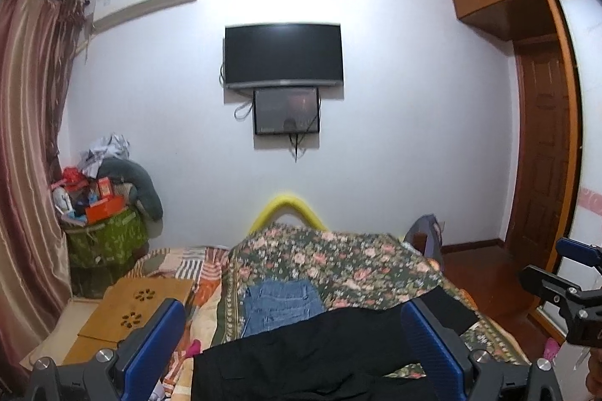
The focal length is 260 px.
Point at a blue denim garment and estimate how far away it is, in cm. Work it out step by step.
Pixel: (274, 304)
Edges: (244, 311), (316, 291)
Span in the image = sqrt((316 - 244)^2 + (311 - 291)^2) = 75 px
True span ≈ 21.4 cm
Distance from the camera = focal length * true span / span in the image = 260 * 21.4 / 75 = 74.2 cm
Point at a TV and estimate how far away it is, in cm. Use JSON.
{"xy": [262, 55], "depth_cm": 133.7}
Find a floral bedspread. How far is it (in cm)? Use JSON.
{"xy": [372, 270], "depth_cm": 83.4}
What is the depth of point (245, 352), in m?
0.491
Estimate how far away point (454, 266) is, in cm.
177.4
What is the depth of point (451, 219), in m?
1.933
